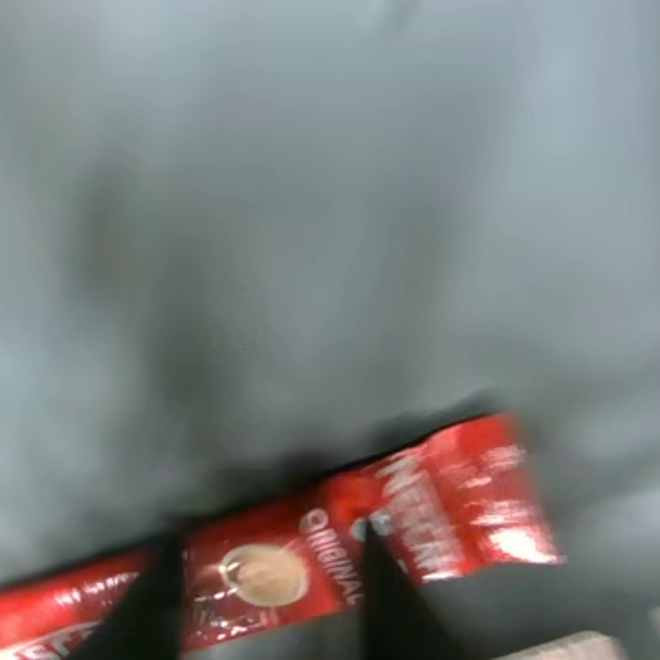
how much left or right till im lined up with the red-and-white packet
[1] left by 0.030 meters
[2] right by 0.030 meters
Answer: [2] right by 0.030 meters
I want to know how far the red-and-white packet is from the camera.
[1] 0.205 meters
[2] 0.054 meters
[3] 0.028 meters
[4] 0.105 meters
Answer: [4] 0.105 meters
